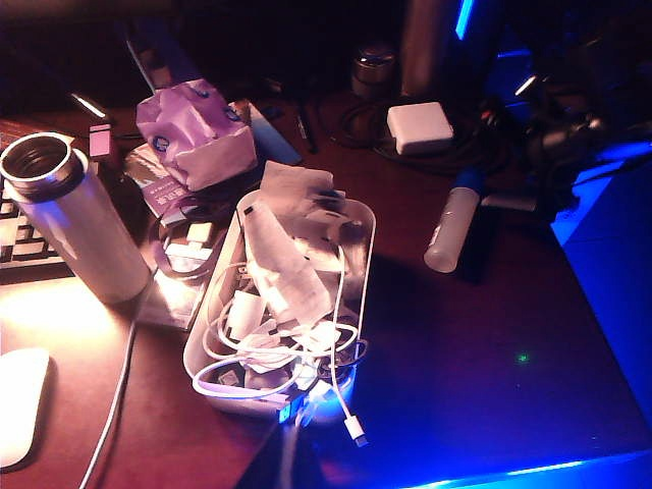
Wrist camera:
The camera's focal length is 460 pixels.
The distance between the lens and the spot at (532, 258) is 22.2in.
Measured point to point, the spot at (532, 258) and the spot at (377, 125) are 11.3in apart.
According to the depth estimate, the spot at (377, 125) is 27.0in from the camera.
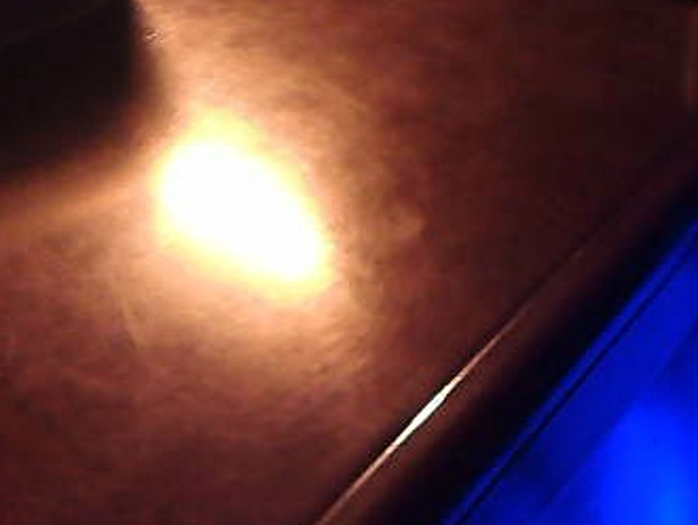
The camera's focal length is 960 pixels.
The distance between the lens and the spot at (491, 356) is 8.8in.
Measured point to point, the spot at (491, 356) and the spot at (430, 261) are 1.5in apart.
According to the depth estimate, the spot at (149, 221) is 11.1in from the camera.
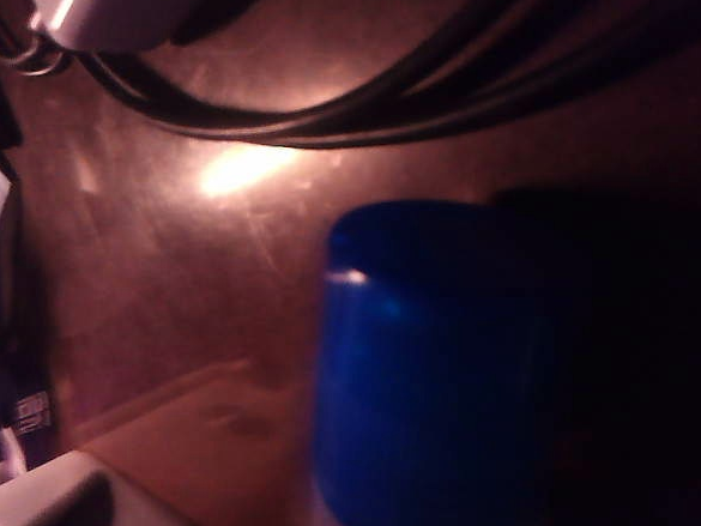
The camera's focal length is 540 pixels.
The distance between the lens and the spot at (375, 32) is 3.9in.
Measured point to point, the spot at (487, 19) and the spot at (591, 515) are 3.3in apart.
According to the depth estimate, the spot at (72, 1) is 4.6in from the camera.
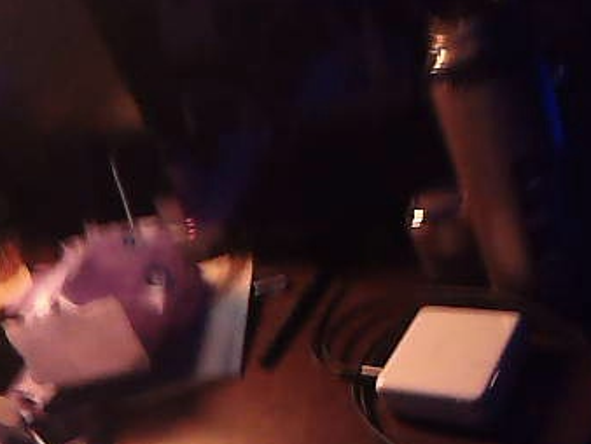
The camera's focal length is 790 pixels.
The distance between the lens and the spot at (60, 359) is 24.9in.
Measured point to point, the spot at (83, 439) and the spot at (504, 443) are 12.4in apart.
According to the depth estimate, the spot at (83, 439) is 23.7in from the camera.
